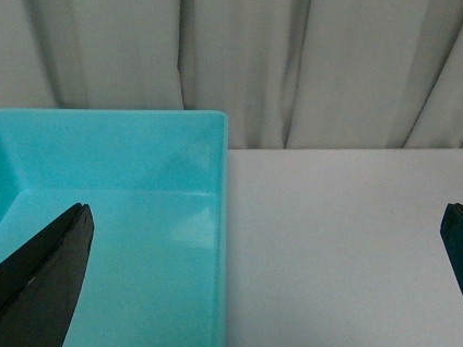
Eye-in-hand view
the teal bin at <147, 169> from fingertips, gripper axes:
Left 3.4 inches, down 8.4 inches, forward 11.7 inches
